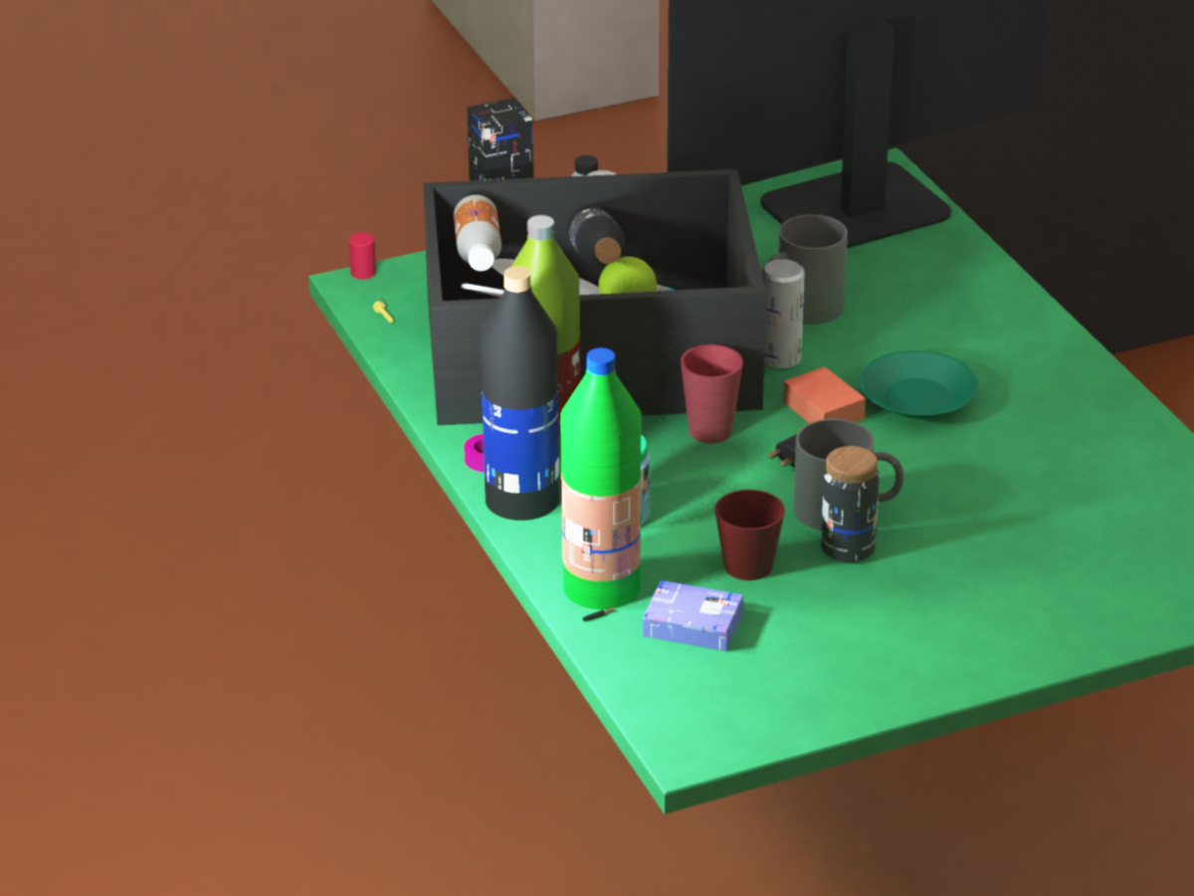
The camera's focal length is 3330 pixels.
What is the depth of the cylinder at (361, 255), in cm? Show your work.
True span ≈ 6.0 cm
Endpoints: (361, 233), (363, 278)
Span in the image = √((363 - 361)² + (278 - 233)²) = 45 px
Distance = focal length × true span / span in the image = 3330 × 6.0 / 45 = 444.0 cm
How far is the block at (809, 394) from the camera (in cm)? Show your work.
True span ≈ 9.4 cm
Endpoints: (783, 395), (859, 393)
Span in the image = √((859 - 783)² + (395 - 393)²) = 76 px
Distance = focal length × true span / span in the image = 3330 × 9.4 / 76 = 411.9 cm
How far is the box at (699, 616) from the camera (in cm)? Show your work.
True span ≈ 10.3 cm
Endpoints: (647, 607), (738, 623)
Span in the image = √((738 - 647)² + (623 - 607)²) = 92 px
Distance = focal length × true span / span in the image = 3330 × 10.3 / 92 = 372.8 cm
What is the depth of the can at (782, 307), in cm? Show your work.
True span ≈ 14.1 cm
Endpoints: (782, 259), (782, 369)
Span in the image = 369 - 259 = 110 px
Distance = focal length × true span / span in the image = 3330 × 14.1 / 110 = 426.8 cm
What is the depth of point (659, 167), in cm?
605.0
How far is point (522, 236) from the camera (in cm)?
425.2
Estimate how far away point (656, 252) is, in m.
4.28
